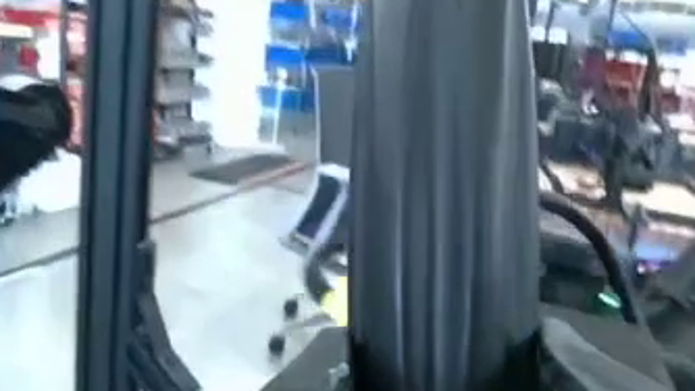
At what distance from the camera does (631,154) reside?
78.56 inches

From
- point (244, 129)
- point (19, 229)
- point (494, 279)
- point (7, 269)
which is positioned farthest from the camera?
point (244, 129)

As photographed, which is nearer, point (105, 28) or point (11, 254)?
point (105, 28)

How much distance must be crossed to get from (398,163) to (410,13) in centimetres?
2.3

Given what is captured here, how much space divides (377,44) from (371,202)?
2.4cm

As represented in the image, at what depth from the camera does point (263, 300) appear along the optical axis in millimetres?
3261

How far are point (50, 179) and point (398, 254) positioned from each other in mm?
4662

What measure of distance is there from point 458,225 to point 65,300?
338.0 cm

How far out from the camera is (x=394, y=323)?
95 millimetres

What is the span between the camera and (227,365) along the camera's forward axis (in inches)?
103.01

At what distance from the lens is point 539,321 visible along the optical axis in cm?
10.5

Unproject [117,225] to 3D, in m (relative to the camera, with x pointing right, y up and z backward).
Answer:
(-0.151, -0.020, -0.449)

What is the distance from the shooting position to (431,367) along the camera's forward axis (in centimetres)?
9.2

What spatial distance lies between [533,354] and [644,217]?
1872mm

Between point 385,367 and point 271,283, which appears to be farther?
point 271,283

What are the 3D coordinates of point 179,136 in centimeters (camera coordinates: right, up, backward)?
(-127.2, 44.3, -525.2)

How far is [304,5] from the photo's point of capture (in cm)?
529.0

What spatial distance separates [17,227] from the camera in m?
4.072

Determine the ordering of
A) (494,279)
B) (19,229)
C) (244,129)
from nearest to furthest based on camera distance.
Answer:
1. (494,279)
2. (19,229)
3. (244,129)

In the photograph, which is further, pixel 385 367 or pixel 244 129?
pixel 244 129

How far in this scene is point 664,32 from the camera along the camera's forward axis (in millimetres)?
4376

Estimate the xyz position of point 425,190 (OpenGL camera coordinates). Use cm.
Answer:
(1.1, 0.1, -9.7)

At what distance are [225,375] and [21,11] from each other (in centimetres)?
248.6
